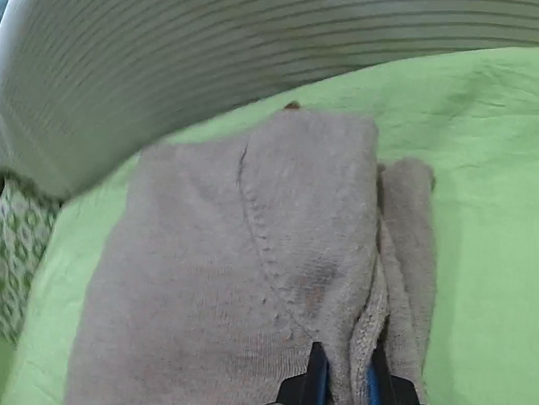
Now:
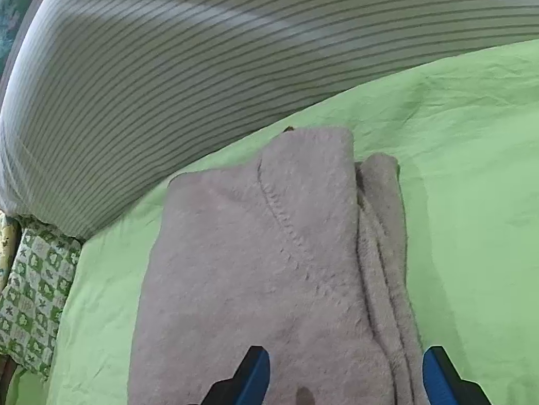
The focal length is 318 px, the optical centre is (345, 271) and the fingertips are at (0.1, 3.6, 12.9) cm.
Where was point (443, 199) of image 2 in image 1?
[488, 240]
